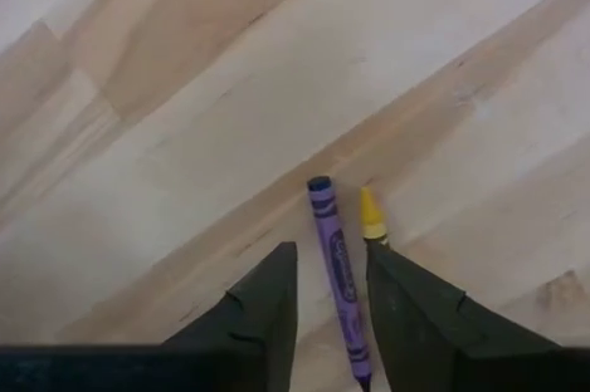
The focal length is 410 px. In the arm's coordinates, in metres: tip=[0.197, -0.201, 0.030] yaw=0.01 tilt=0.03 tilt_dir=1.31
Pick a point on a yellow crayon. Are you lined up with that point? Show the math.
Yellow crayon: at (372, 215)
Going straight down, the gripper lands at: (326, 220)
Offset right in the picture ≈ 0.017 m
Offset up in the picture ≈ 0.000 m
Picture right, in the arm's axes = (cos(yaw), sin(yaw)) = (cos(0.01), sin(0.01)) = (1.000, 0.010)
Picture up, in the arm's axes = (-sin(yaw), cos(yaw)) = (-0.010, 1.000)
Move = offset right × picture right + offset up × picture up = 0.017 × (1.000, 0.010) + 0.000 × (-0.010, 1.000) = (0.017, 0.000) m
Goal = tip + move = (0.197, -0.201) + (0.017, 0.000) = (0.214, -0.201) m
Distance to move = √(0.017² + 0.000²) = 0.017 m
Lined up (within 0.02 m)? 0.017 < 0.02, so yes
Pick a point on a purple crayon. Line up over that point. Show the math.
Purple crayon: at (339, 279)
Going straight down, the gripper lands at: (326, 220)
Offset right in the picture ≈ 0.005 m
Offset up in the picture ≈ -0.022 m
Picture right, in the arm's axes = (cos(yaw), sin(yaw)) = (cos(0.01), sin(0.01)) = (1.000, 0.010)
Picture up, in the arm's axes = (-sin(yaw), cos(yaw)) = (-0.010, 1.000)
Move = offset right × picture right + offset up × picture up = 0.005 × (1.000, 0.010) + (-0.022) × (-0.010, 1.000) = (0.005, -0.022) m
Goal = tip + move = (0.197, -0.201) + (0.005, -0.022) = (0.202, -0.223) m
Distance to move = √(0.005² + (-0.022)²) = 0.023 m
Already lined up (within 0.02 m)? 0.023 ≥ 0.02, so no
